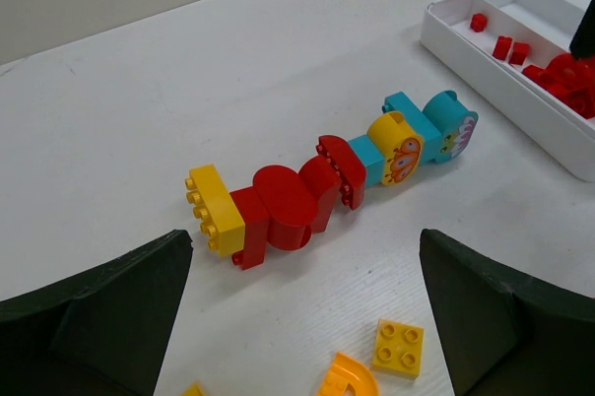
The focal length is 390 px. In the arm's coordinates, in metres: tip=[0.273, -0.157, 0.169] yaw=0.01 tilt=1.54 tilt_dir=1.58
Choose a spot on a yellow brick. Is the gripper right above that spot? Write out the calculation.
Yellow brick: pixel (398, 342)
Where the gripper would land: (320, 353)
Offset right in the image ≈ 0.054 m
Offset up in the image ≈ 0.001 m
Image right, in the arm's axes = (cos(yaw), sin(yaw)) = (cos(0.01), sin(0.01)) = (1.000, 0.010)
Image up, in the arm's axes = (-sin(yaw), cos(yaw)) = (-0.010, 1.000)
Move = offset right × image right + offset up × image up = 0.054 × (1.000, 0.010) + 0.001 × (-0.010, 1.000) = (0.054, 0.002) m
New position = tip + move = (0.273, -0.157) + (0.054, 0.002) = (0.327, -0.155) m
Length of the move = √(0.054² + 0.002²) = 0.054 m
Lined up (within 0.02 m)? 0.054 ≥ 0.02, so no
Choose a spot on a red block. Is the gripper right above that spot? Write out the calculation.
Red block: pixel (319, 175)
Where the gripper would land: (320, 353)
Offset right in the image ≈ 0.004 m
Offset up in the image ≈ 0.114 m
Image right, in the arm's axes = (cos(yaw), sin(yaw)) = (cos(0.01), sin(0.01)) = (1.000, 0.010)
Image up, in the arm's axes = (-sin(yaw), cos(yaw)) = (-0.010, 1.000)
Move = offset right × image right + offset up × image up = 0.004 × (1.000, 0.010) + 0.114 × (-0.010, 1.000) = (0.003, 0.114) m
New position = tip + move = (0.273, -0.157) + (0.003, 0.114) = (0.276, -0.043) m
Length of the move = √(0.003² + 0.114²) = 0.114 m
Lined up (within 0.02 m)? 0.114 ≥ 0.02, so no
